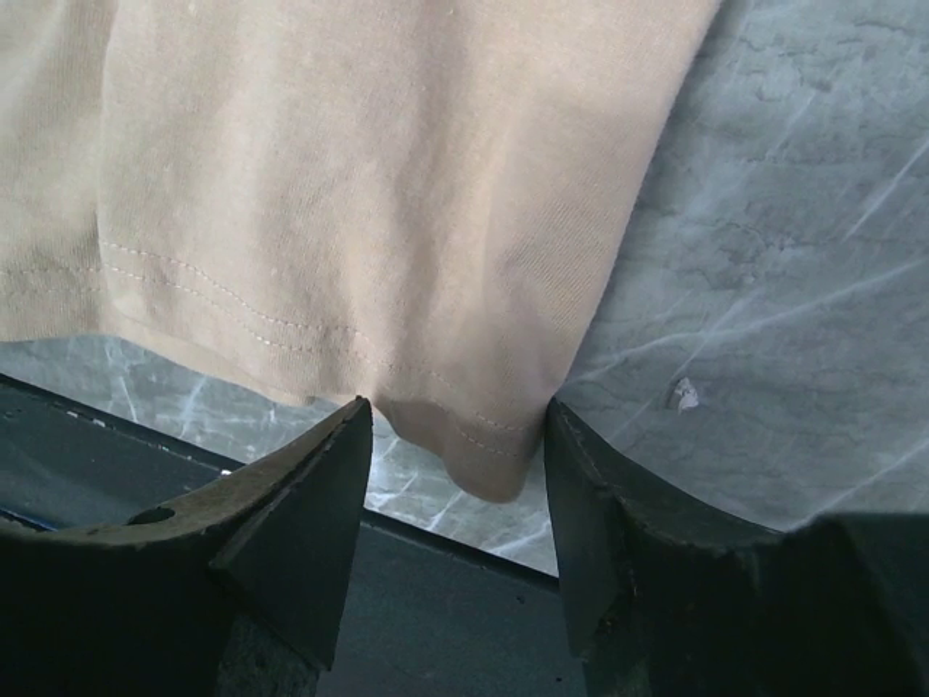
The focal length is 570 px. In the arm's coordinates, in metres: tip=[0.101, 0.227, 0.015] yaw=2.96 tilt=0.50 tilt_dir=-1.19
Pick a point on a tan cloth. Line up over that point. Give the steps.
Tan cloth: at (305, 196)
Where the gripper would land: (455, 416)
Offset right in the image: about -0.033 m
Offset up in the image: about 0.056 m
Image right, in the arm's axes = (cos(yaw), sin(yaw)) = (cos(2.96), sin(2.96)) = (-0.984, 0.181)
Image up, in the arm's axes = (-sin(yaw), cos(yaw)) = (-0.181, -0.984)
Move = offset right * image right + offset up * image up = -0.033 * (-0.984, 0.181) + 0.056 * (-0.181, -0.984) = (0.022, -0.061) m
Goal = tip + move = (0.101, 0.227) + (0.022, -0.061) = (0.123, 0.166) m
Length of the move = sqrt(0.022^2 + (-0.061)^2) = 0.065 m
Lined up before moving (within 0.02 m)? 0.065 >= 0.02, so no
